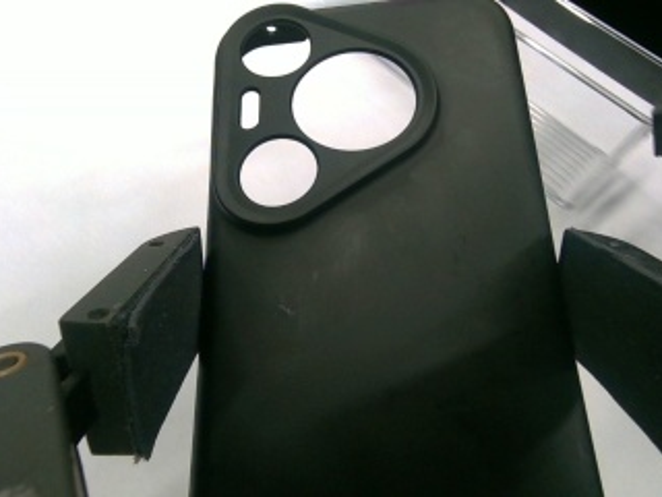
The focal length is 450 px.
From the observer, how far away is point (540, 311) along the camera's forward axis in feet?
0.281

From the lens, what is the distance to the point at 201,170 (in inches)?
9.32

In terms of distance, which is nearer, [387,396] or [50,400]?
[50,400]

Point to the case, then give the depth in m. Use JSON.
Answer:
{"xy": [381, 288], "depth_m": 0.088}

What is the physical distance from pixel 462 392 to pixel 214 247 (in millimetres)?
57

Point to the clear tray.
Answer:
(588,156)

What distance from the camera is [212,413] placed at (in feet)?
0.283

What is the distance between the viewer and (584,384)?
0.710 feet

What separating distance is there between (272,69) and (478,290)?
0.266 m

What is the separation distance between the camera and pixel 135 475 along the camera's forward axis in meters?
0.149

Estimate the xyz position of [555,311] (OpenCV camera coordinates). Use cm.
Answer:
(4.3, 1.2, 8.6)

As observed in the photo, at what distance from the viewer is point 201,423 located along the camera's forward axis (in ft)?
0.285

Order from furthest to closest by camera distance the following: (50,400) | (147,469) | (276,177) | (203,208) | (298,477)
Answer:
(276,177) > (203,208) > (147,469) > (298,477) > (50,400)

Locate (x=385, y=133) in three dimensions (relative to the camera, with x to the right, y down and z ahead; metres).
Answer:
(0.036, -0.076, 0.297)

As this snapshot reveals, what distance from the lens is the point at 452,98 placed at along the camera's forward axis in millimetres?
102

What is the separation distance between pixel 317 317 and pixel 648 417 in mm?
58

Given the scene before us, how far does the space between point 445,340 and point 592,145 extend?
338mm

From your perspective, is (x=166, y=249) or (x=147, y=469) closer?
(x=166, y=249)

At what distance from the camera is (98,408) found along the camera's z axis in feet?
0.215
